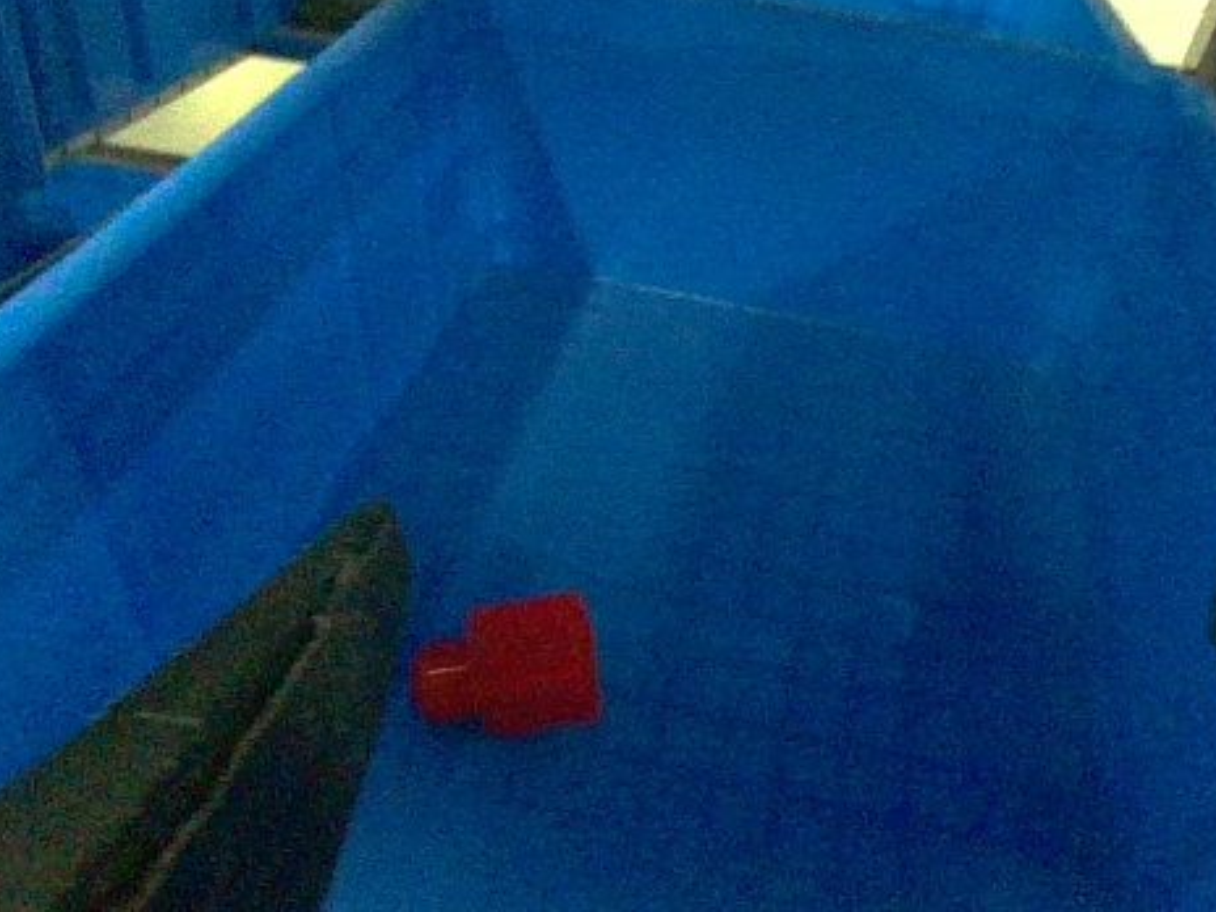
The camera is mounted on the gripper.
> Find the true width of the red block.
4.3 centimetres
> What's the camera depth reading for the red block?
34.2 centimetres
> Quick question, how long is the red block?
6.2 centimetres
